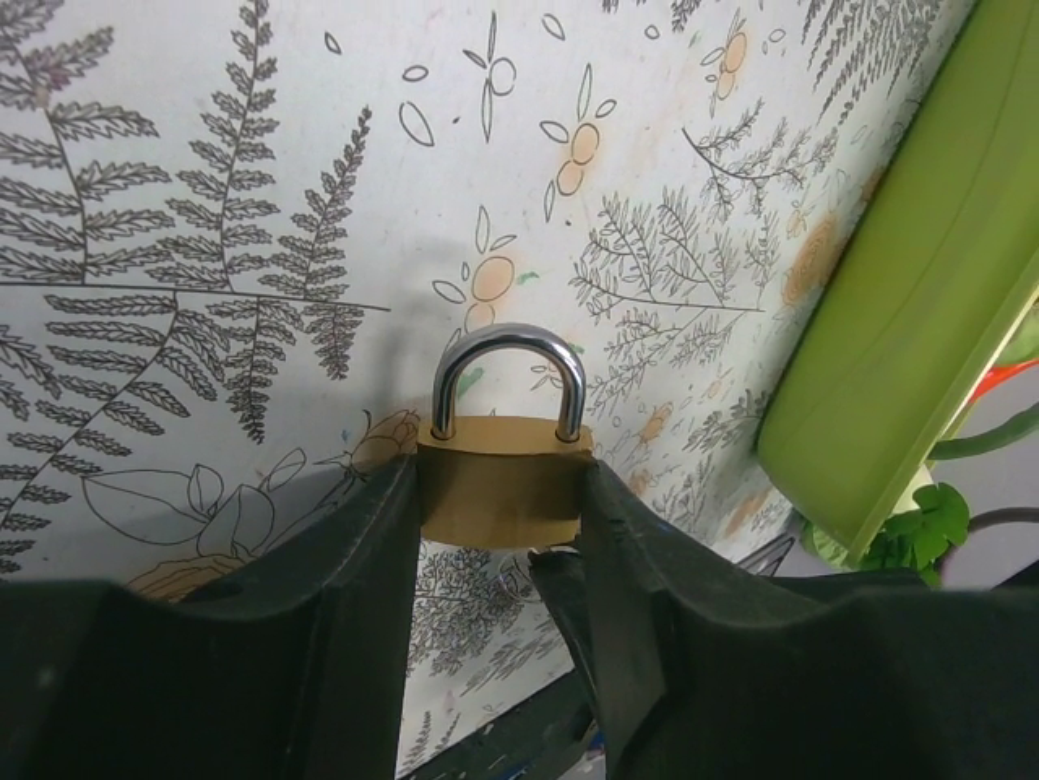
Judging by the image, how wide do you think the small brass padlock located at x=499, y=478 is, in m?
Around 0.037 m across.

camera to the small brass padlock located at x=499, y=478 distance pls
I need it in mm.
It's 134 mm away.

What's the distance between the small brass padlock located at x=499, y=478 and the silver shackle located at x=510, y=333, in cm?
I get 3.3 cm.

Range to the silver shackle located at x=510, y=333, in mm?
119 mm.

